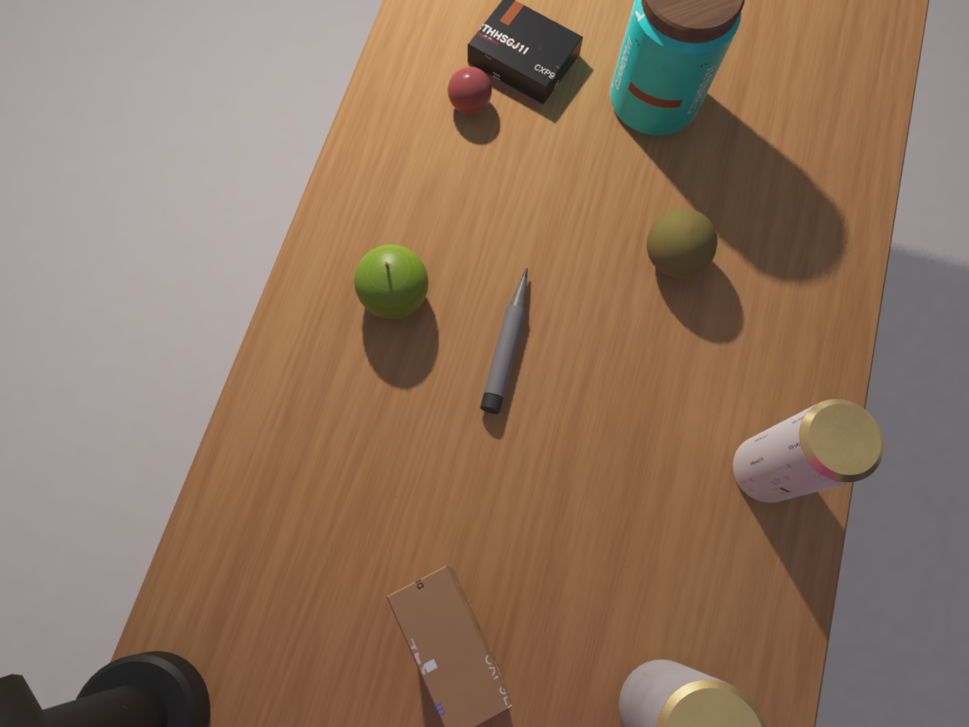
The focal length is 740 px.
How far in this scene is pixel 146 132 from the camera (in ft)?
4.807

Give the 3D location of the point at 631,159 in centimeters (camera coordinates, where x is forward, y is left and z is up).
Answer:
(66.8, -13.2, 18.4)

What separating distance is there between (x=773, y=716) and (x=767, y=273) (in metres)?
0.351

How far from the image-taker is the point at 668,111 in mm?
635

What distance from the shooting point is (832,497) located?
1.921 feet

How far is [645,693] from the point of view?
1.570 ft

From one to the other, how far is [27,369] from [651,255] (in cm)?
119.8

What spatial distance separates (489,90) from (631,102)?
4.88 inches

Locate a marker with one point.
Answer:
(505, 350)

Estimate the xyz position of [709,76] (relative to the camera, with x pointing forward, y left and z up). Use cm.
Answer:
(60.4, -18.3, 23.4)

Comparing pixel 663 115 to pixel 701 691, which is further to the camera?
pixel 663 115

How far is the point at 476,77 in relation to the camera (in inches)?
25.35

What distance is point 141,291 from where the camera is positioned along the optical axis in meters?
1.372

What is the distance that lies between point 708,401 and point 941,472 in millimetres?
941

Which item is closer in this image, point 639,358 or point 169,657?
point 169,657

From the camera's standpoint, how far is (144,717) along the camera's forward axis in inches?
18.53

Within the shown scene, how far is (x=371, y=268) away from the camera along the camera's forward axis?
577mm

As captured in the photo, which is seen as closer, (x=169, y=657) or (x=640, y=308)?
(x=169, y=657)
